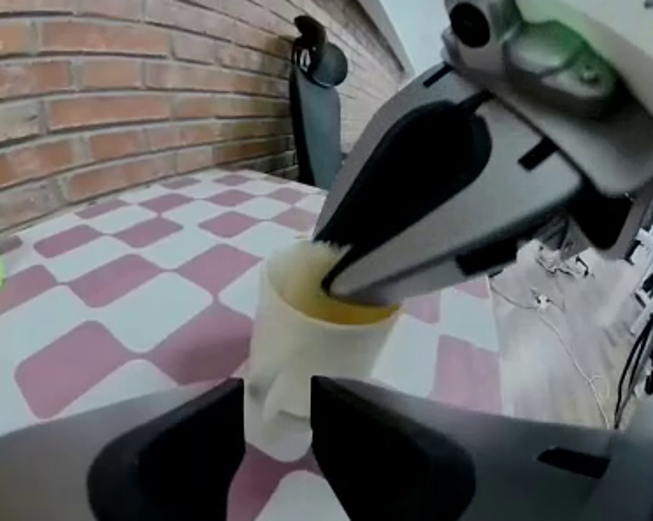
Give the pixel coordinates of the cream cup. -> column 302, row 330
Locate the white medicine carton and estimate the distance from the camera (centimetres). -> The camera can't see the white medicine carton from here.
